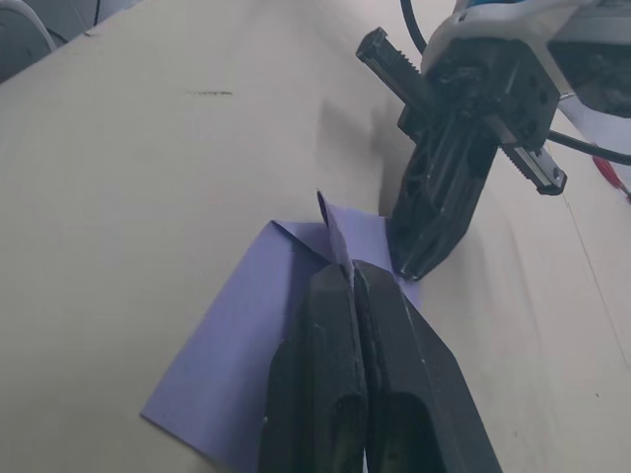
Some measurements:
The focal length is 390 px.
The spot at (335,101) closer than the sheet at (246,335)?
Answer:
No.
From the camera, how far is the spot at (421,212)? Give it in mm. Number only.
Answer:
153
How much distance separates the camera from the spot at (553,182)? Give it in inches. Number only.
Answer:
7.3
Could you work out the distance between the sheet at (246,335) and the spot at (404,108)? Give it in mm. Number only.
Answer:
134
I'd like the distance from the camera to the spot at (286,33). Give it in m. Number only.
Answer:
0.192
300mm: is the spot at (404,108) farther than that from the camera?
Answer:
No.
